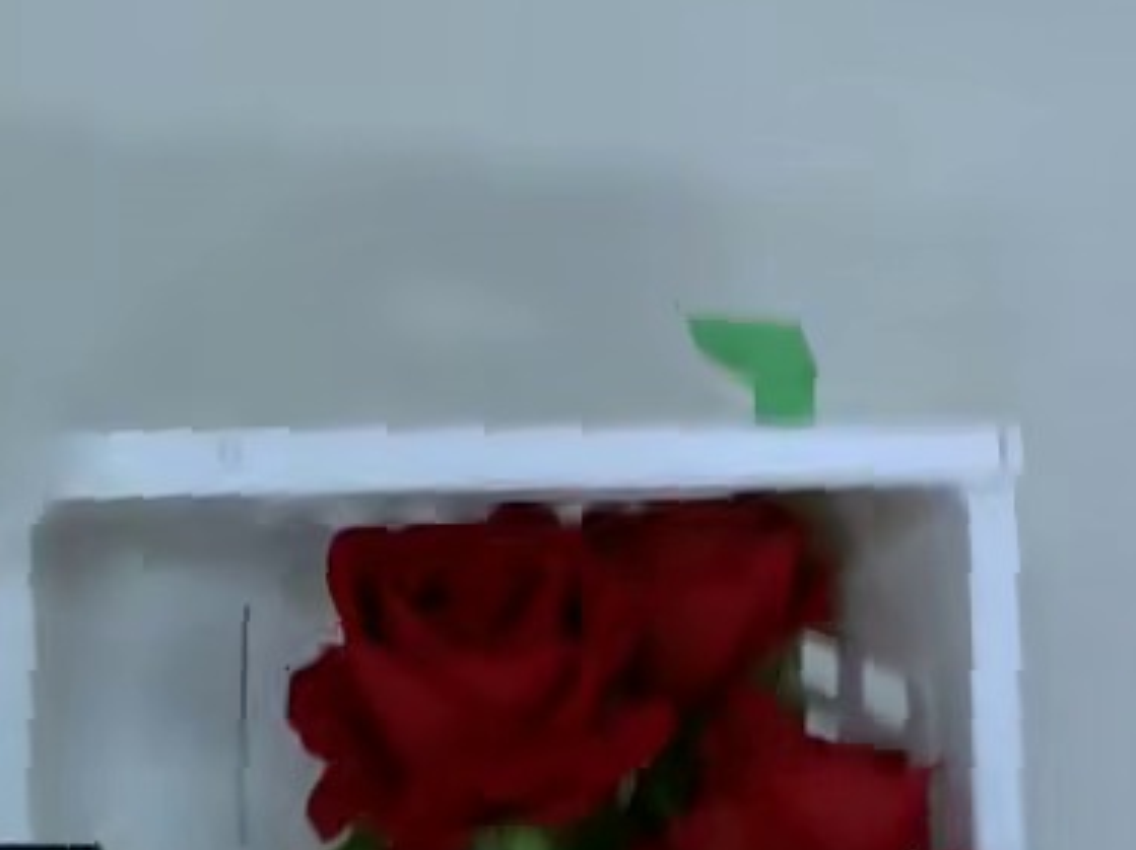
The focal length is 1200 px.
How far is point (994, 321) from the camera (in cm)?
46.3
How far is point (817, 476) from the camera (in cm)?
31.6
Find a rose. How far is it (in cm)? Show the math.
Pixel: (455, 683)
Edges: (387, 529), (514, 820)
Apparent size = √((514 − 387)² + (820 − 529)²) = 318 px
Real size ≈ 8.0 cm
Depth = focal length × real size / apparent size = 1200 × 8.0 / 318 = 30.2 cm
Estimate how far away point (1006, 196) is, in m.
0.468
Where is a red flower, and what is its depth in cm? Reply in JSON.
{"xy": [775, 839], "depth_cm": 31.0}
